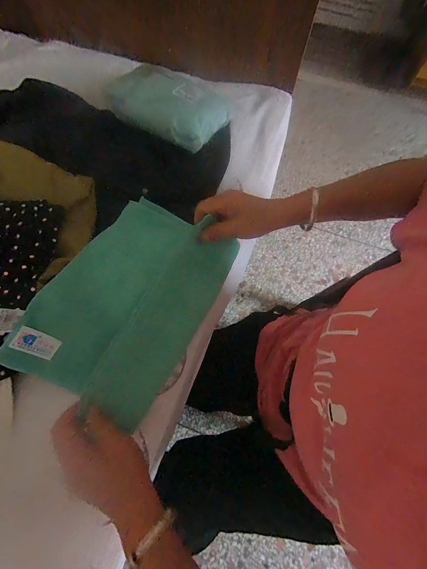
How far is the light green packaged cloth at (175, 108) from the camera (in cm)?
46.4
